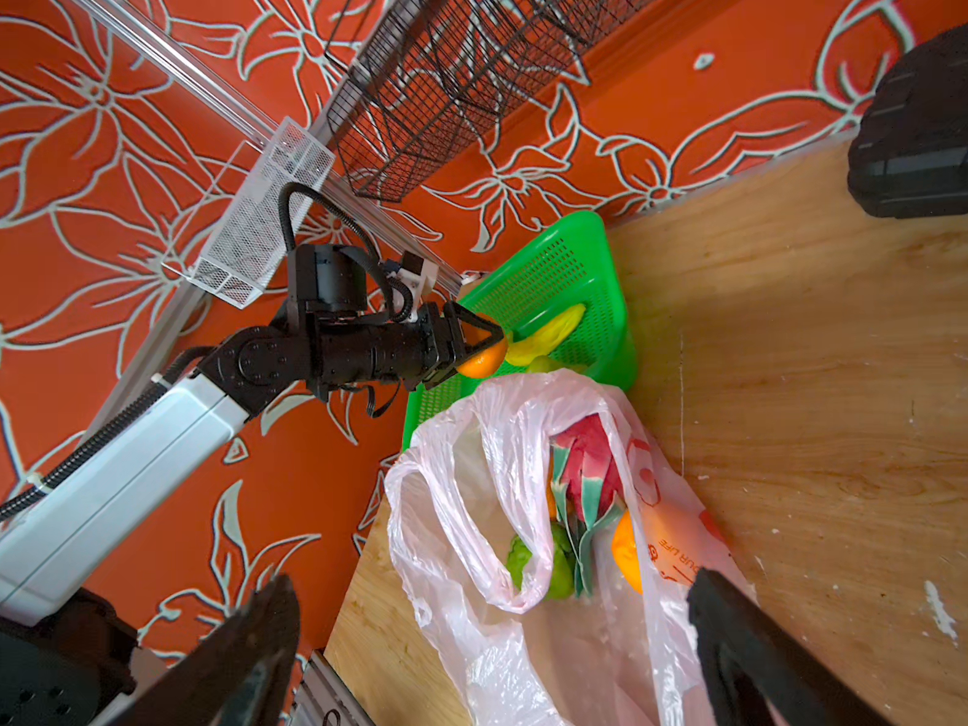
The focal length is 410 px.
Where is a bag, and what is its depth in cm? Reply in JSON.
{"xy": [590, 664], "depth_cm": 37.9}
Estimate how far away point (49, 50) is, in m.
0.572
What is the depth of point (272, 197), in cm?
60.4
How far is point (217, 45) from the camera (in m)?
0.621
